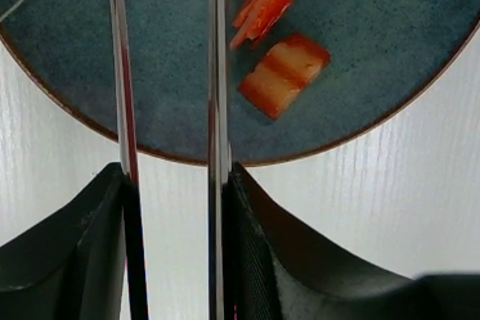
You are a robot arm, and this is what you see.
* **the blue-grey plate depth:** 21 cm
* **the food at (x=295, y=62) overall length:** 3 cm
* **the food at (x=295, y=62) grip opening:** 2 cm
* **distance from the blue-grey plate at (x=391, y=26) to the food at (x=295, y=62):** 5 cm
